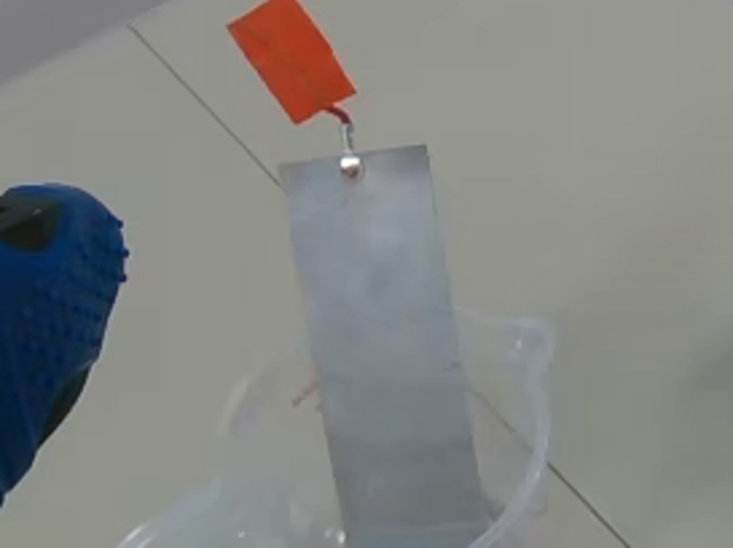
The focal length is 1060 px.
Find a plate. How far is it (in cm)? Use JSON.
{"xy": [396, 369], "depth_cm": 31.6}
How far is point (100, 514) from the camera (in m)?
0.386
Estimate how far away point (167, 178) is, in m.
0.517
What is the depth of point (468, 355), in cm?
31.7
